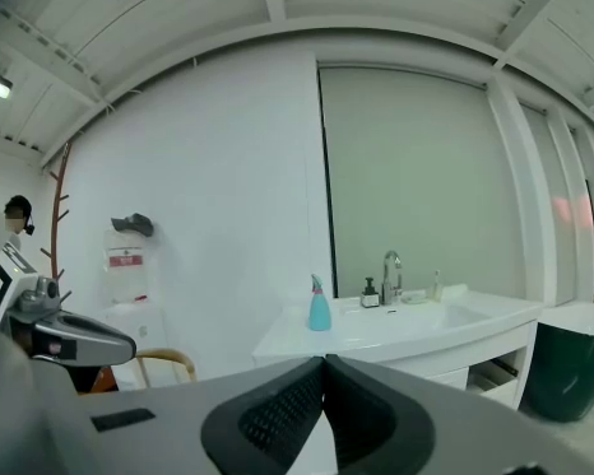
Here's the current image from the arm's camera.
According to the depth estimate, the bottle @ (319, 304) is 25.8in from the camera.
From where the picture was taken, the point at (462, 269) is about 37.9in away.
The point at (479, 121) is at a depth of 44.0in.
